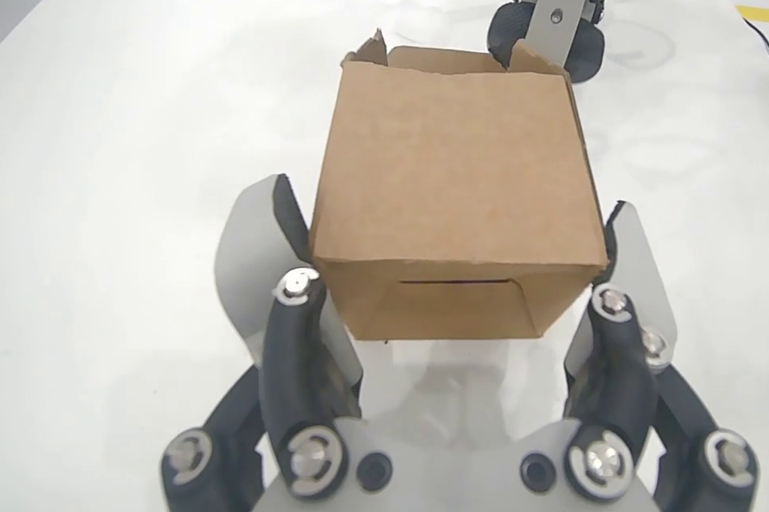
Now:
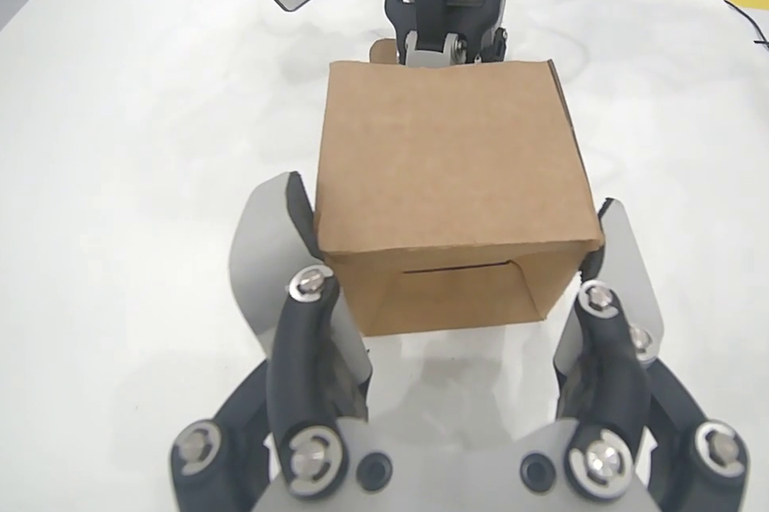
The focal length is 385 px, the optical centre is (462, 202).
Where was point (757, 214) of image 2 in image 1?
[767, 225]
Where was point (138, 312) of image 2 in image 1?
[148, 304]
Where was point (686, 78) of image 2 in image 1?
[697, 88]
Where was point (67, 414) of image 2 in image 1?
[73, 404]
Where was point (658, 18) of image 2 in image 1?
[670, 28]
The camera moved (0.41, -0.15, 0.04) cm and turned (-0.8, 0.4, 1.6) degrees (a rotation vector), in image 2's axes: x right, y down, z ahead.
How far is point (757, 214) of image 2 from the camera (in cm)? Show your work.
Same point in image 1: (767, 225)
Lens distortion: too large to triangulate
Depth by eye ≈ 21.3 cm
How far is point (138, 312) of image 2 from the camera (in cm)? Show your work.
Same point in image 1: (148, 304)
Lens distortion: too large to triangulate
Depth by eye ≈ 15.8 cm
